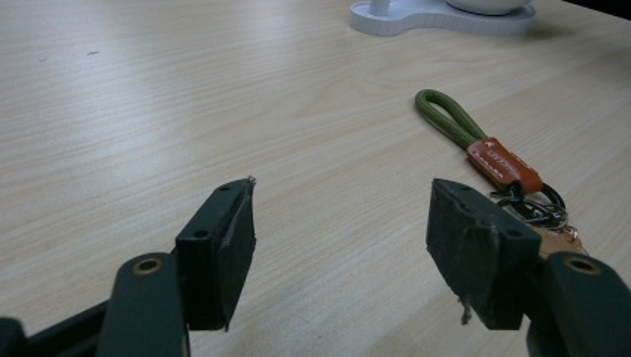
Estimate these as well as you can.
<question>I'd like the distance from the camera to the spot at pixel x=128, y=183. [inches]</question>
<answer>I'd estimate 6.2 inches.</answer>
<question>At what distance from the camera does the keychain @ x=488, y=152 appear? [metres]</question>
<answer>The camera is 0.183 metres from the keychain @ x=488, y=152.</answer>
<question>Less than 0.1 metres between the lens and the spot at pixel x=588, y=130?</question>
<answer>No</answer>
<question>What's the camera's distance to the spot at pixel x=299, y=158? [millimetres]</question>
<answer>About 182 millimetres.</answer>
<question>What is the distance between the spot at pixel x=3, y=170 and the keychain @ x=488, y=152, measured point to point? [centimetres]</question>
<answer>That's roughly 25.2 centimetres.</answer>
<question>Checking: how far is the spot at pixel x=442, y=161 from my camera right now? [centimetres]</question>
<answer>19.2 centimetres, roughly.</answer>
